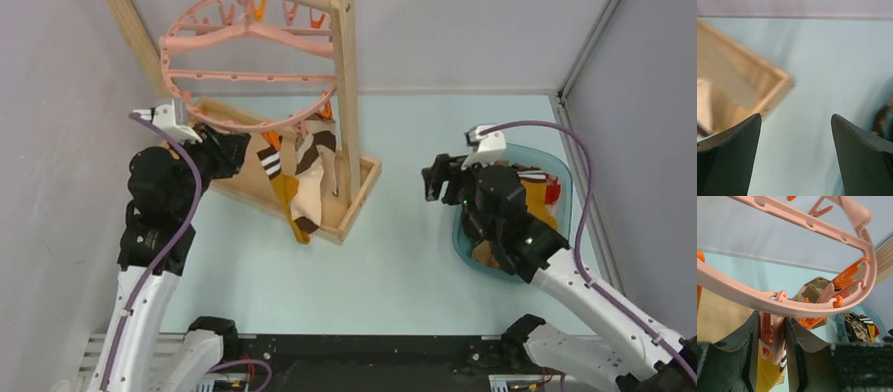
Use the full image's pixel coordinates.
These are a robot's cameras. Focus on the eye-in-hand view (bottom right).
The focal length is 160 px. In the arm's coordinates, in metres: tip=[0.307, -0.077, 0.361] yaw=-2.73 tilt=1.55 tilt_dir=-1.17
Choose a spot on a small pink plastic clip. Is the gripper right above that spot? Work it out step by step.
Small pink plastic clip: pixel (773, 349)
Where the gripper would land: (718, 380)
Gap right in the picture: about 0.000 m
Gap up in the picture: about -0.034 m (measured in the arm's xy plane; from this camera angle, the point appears above the landing spot)
Picture right, in the arm's axes = (cos(yaw), sin(yaw)) = (cos(-2.73), sin(-2.73)) = (-0.916, -0.400)
Picture up, in the arm's axes = (-sin(yaw), cos(yaw)) = (0.400, -0.916)
Move = gap right * picture right + gap up * picture up = 0.000 * (-0.916, -0.400) + (-0.034) * (0.400, -0.916) = (-0.014, 0.031) m
New position = tip + move = (0.307, -0.077) + (-0.014, 0.031) = (0.293, -0.046) m
Distance to move = sqrt((-0.014)^2 + 0.031^2) = 0.034 m
Lined up (within 0.02 m)? 0.034 >= 0.02, so no
